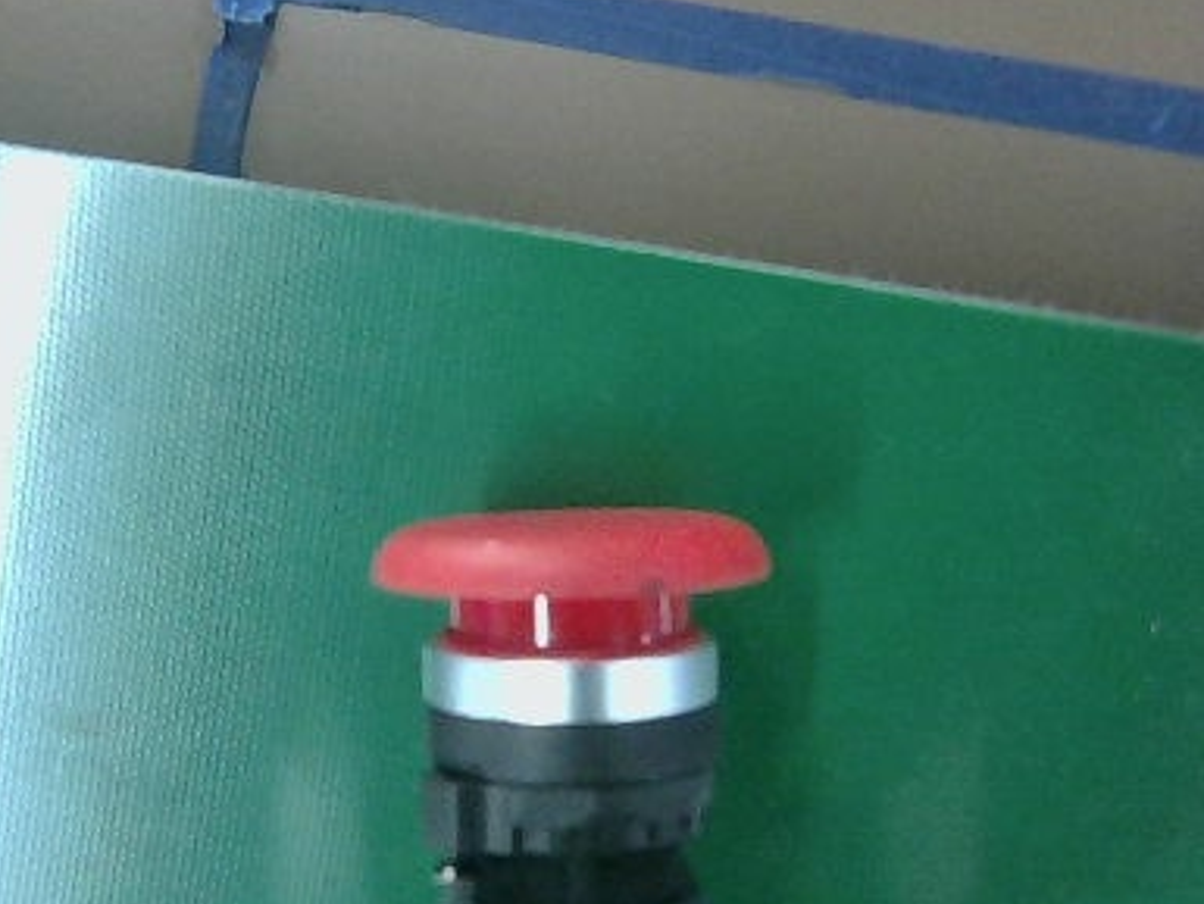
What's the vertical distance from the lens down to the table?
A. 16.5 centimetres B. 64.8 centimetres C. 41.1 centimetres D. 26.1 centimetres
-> A
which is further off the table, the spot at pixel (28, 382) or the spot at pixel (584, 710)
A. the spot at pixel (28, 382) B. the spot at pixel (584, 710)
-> B
